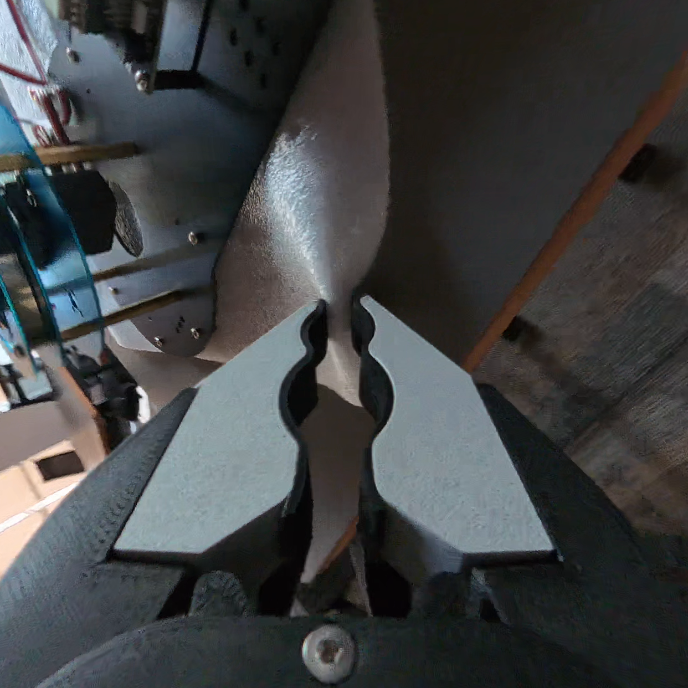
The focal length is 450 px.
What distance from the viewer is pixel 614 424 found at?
3.938 feet

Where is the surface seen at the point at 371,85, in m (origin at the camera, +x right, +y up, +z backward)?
(0.007, 0.066, -0.114)

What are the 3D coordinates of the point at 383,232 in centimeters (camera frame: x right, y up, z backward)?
(1.1, 3.3, -13.1)

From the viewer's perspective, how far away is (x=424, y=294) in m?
0.13

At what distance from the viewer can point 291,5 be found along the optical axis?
11.6 centimetres

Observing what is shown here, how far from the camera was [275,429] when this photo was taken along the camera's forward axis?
0.09 metres

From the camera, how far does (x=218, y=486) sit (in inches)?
2.92

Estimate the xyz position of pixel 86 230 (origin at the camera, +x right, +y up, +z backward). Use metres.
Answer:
(-0.138, 0.060, -0.237)

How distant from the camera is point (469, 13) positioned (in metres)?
0.09

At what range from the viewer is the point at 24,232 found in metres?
0.17

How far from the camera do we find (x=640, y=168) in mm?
937

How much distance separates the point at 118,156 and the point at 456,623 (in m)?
0.22

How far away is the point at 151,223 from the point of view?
21.9 cm
